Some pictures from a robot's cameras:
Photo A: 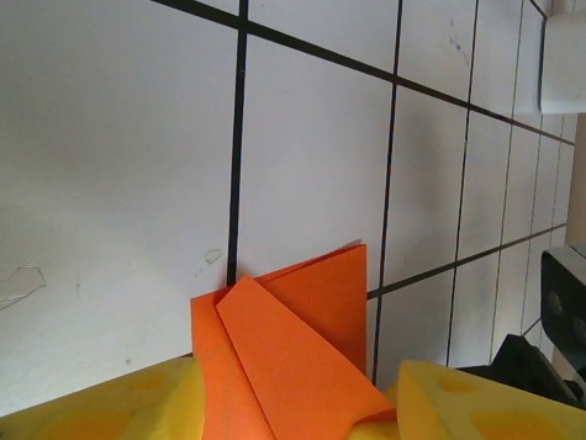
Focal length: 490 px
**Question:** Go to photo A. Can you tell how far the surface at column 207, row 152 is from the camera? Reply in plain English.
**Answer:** Maybe 140 mm.

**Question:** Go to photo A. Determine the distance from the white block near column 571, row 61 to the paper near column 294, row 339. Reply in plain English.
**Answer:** ~387 mm

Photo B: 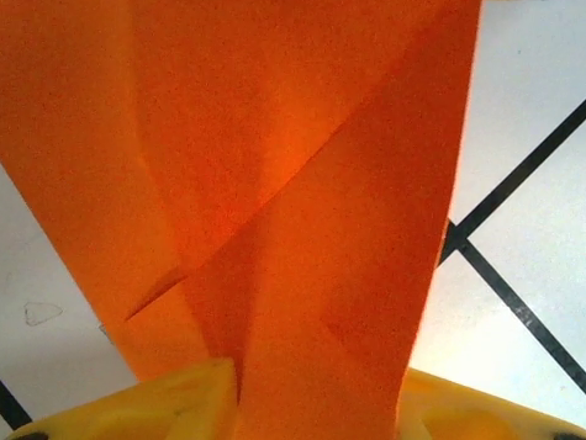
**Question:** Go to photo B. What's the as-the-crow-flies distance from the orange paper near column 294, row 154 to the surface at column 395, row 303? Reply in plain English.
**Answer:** Close to 34 mm.

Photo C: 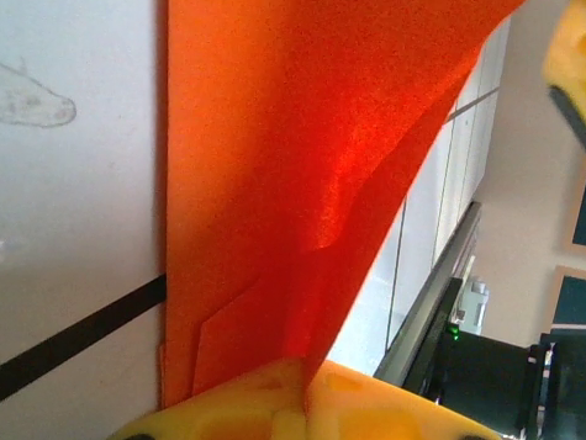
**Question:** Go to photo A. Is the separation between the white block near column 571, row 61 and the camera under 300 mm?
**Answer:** No

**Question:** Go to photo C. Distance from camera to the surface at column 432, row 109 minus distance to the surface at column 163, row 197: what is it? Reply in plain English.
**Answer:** Roughly 35 mm farther from the camera.

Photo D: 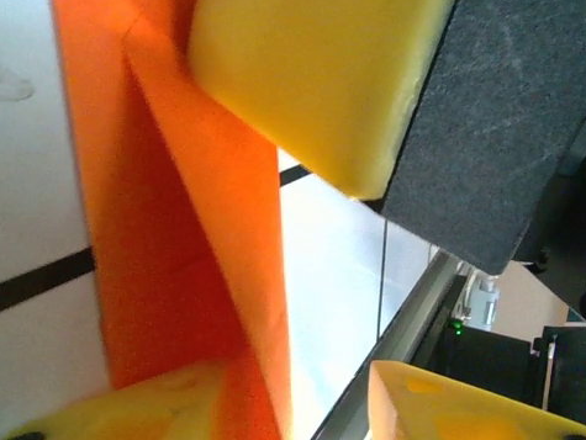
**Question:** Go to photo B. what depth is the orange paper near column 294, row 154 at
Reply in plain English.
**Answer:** Maybe 94 mm.

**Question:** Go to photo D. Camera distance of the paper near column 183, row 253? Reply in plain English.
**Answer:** Estimated at 91 mm.

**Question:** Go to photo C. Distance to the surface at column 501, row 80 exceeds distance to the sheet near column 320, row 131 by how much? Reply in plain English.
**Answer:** Looks like 476 mm.

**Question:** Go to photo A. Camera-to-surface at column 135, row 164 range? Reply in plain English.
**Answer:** It's 122 mm away.

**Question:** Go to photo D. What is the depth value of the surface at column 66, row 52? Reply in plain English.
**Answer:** Around 64 mm.

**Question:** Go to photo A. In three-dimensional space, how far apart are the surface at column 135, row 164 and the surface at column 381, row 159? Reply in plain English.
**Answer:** It's about 129 mm.

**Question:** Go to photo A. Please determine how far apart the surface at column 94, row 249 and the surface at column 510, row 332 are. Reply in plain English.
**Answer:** approx 422 mm

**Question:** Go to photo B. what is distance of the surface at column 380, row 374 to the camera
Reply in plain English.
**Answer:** Maybe 83 mm.

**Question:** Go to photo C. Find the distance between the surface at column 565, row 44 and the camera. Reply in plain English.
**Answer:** Somewhere near 71 mm.

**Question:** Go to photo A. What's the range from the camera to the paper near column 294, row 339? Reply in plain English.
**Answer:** The camera is 173 mm from the paper near column 294, row 339.

